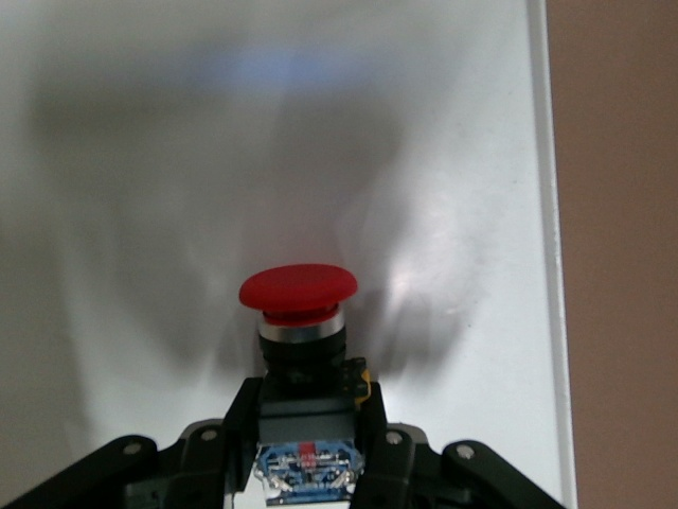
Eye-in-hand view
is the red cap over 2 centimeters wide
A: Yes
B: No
A: Yes
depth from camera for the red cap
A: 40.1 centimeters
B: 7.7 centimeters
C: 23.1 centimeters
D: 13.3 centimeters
D: 13.3 centimeters
